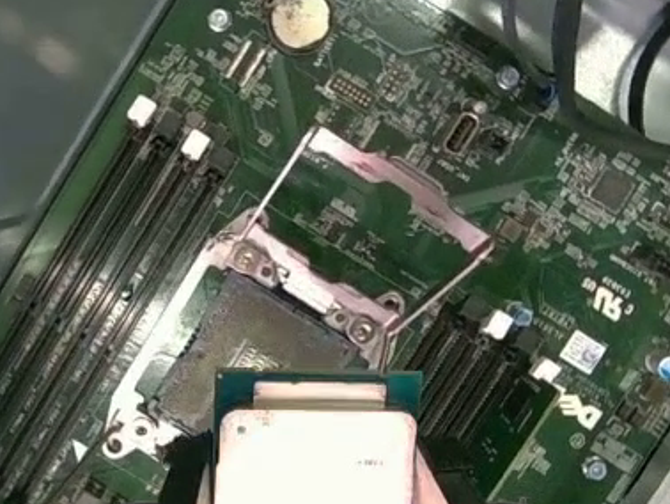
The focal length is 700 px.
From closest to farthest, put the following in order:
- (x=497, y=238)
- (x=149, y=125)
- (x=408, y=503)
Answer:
(x=408, y=503) < (x=149, y=125) < (x=497, y=238)

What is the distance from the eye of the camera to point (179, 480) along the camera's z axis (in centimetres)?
12.8

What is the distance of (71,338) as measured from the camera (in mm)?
240

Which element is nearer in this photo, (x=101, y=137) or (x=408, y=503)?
(x=408, y=503)

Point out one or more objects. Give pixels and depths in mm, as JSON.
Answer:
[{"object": "square cpu", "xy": [309, 490], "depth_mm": 151}]

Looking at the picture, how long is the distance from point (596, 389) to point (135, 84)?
0.20 metres

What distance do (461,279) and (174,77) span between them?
123 millimetres

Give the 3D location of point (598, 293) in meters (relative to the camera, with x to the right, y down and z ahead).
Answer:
(0.092, 0.014, 0.256)

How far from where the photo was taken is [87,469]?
0.25 meters

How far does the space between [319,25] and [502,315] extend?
0.11 m

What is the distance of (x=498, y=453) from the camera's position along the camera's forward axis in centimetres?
23.6

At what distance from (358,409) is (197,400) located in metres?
0.11

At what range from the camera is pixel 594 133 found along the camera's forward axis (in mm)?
239

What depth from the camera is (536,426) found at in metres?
0.23

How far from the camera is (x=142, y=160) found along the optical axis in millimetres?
237

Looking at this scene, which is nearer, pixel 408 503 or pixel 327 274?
pixel 408 503

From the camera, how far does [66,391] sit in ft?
0.81

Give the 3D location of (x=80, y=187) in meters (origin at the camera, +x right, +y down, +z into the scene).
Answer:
(-0.089, -0.023, 0.238)
